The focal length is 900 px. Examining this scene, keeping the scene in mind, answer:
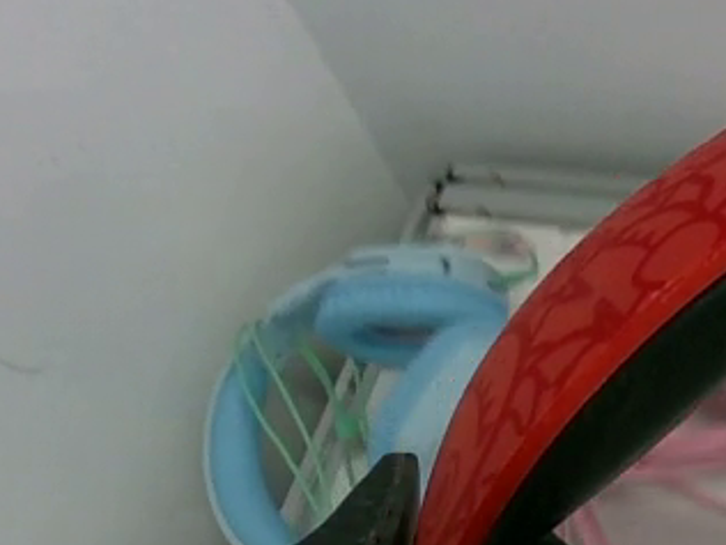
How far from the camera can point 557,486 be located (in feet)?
0.280

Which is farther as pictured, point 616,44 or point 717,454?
point 616,44

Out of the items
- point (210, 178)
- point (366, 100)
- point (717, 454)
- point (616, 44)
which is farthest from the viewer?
point (366, 100)

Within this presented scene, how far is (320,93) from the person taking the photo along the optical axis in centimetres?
67.8

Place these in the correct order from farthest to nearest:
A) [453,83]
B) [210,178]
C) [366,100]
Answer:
1. [366,100]
2. [453,83]
3. [210,178]

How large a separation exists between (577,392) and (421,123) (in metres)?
0.622

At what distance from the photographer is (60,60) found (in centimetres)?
50.3

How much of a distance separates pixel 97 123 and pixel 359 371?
20.7 centimetres

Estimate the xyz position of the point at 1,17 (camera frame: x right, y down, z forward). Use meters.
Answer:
(-0.173, -0.121, 0.474)

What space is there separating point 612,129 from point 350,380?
24.3 cm

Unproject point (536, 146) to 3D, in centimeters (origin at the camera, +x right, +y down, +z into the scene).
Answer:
(12.6, -9.1, 65.3)

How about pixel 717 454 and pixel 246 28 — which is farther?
pixel 246 28

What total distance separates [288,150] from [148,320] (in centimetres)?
16.5

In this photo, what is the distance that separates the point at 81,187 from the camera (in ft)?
1.707

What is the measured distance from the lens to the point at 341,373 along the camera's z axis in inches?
22.49

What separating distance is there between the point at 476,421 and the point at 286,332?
1.558 feet

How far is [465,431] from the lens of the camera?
9.3 centimetres

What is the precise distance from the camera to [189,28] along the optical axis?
572mm

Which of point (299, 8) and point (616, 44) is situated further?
point (299, 8)

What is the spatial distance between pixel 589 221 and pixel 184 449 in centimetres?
31.0

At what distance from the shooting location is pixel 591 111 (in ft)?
1.965

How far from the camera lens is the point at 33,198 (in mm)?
497

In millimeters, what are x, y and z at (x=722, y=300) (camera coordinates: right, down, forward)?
(34, 2, 81)
